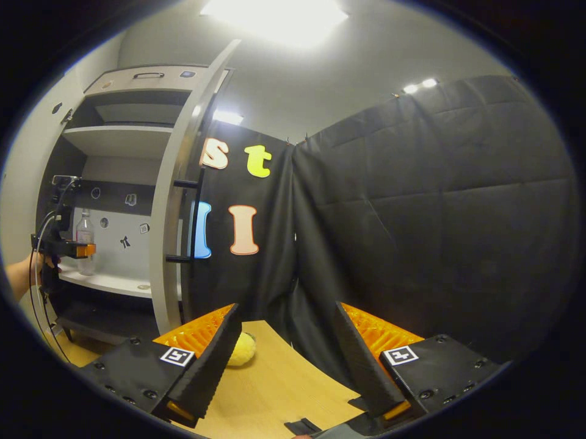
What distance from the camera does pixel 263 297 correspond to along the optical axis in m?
0.991

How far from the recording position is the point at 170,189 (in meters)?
0.183

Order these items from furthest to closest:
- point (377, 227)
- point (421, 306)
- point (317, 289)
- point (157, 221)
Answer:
point (317, 289), point (377, 227), point (421, 306), point (157, 221)

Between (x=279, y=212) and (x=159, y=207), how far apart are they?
98.0cm

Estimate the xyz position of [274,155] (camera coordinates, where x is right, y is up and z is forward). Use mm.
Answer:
(-122, 492, 1238)

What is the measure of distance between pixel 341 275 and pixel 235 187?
755 mm

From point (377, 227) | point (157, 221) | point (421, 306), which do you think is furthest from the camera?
point (377, 227)

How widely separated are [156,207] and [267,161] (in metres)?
1.098

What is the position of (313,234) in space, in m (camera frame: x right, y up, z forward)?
(0.108, -0.089, 1.018)

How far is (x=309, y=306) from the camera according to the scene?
3.161 ft

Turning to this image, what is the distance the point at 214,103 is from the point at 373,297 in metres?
0.933

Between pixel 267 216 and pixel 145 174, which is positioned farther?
pixel 267 216

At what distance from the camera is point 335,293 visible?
2.776ft

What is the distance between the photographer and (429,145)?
1.841 ft

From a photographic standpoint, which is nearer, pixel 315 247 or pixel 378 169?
pixel 378 169

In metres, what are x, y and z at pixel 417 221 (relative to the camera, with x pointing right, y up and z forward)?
(0.451, -0.006, 0.597)

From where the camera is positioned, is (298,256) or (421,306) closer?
(421,306)

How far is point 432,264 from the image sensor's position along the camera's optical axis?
52.5 cm

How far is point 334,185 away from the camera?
959 mm

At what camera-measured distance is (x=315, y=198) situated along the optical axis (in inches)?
41.45

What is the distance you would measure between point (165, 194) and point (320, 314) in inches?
37.96

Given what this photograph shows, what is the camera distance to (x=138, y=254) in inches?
21.76

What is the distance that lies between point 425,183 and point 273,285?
36.85 inches
